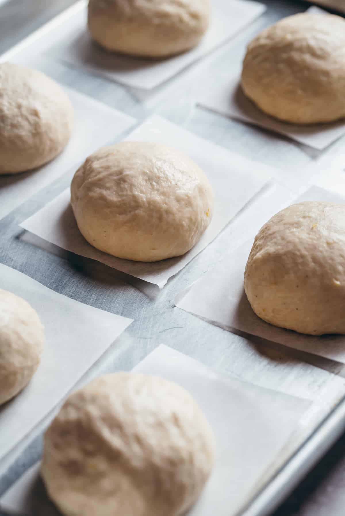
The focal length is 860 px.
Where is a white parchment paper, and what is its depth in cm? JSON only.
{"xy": [219, 174], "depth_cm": 49.1}
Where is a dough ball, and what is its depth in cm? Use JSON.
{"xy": [141, 201], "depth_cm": 44.3}
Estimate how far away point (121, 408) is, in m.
0.364
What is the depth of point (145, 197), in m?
0.444
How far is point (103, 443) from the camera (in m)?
0.356
